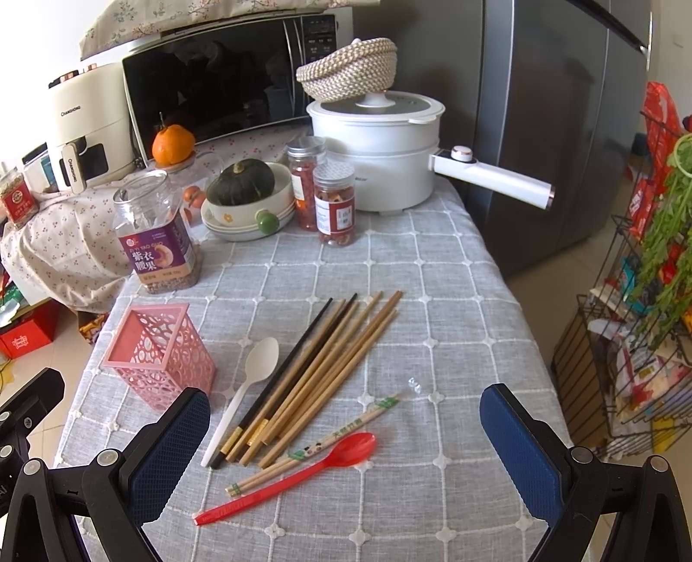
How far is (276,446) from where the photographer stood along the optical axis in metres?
0.274

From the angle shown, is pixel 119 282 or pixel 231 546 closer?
pixel 231 546

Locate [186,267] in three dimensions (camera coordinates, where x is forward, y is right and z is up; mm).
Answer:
(422, -233, 34)

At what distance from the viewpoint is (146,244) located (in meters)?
0.373

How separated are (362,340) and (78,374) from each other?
34.60 inches

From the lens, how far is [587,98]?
516 millimetres

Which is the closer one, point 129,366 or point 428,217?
point 129,366

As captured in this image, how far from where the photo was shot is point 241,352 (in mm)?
362

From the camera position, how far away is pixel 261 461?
26.2 cm

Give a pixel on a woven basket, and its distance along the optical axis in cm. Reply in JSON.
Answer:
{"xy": [348, 69], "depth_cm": 41.0}

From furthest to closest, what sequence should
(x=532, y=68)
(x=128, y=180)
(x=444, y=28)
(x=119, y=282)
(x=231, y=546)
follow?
(x=119, y=282) > (x=128, y=180) > (x=444, y=28) > (x=532, y=68) > (x=231, y=546)

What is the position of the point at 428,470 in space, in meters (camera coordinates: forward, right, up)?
(0.252, 0.072, -0.161)

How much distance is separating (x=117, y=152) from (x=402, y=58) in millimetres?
711

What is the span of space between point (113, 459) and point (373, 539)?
244 millimetres

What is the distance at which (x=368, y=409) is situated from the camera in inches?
12.06

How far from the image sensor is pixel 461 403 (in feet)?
0.988

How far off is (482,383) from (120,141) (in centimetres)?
83.7

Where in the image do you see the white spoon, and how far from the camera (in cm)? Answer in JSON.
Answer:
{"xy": [261, 359], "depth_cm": 34.1}

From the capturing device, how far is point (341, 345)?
1.171 feet
